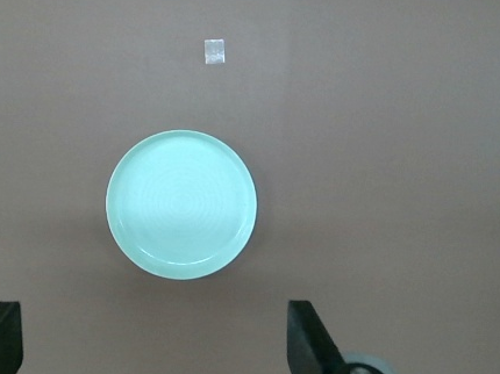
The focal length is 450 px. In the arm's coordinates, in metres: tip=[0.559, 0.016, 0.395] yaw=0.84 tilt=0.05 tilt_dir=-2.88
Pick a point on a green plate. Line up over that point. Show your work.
Green plate: at (180, 205)
Where the gripper would land: (190, 171)
Offset right in the picture: about -0.014 m
Offset up in the picture: about -0.042 m
Picture right, in the arm's axes = (cos(yaw), sin(yaw)) = (cos(0.84), sin(0.84)) = (0.667, 0.745)
Picture up, in the arm's axes = (-sin(yaw), cos(yaw)) = (-0.745, 0.667)
Move = offset right * picture right + offset up * picture up = -0.014 * (0.667, 0.745) + (-0.042) * (-0.745, 0.667) = (0.022, -0.038) m
Goal = tip + move = (0.559, 0.016) + (0.022, -0.038) = (0.581, -0.022) m
Length of the move = sqrt(0.022^2 + (-0.038)^2) = 0.044 m
Lined up before the move (within 0.02 m)? 0.044 >= 0.02, so no
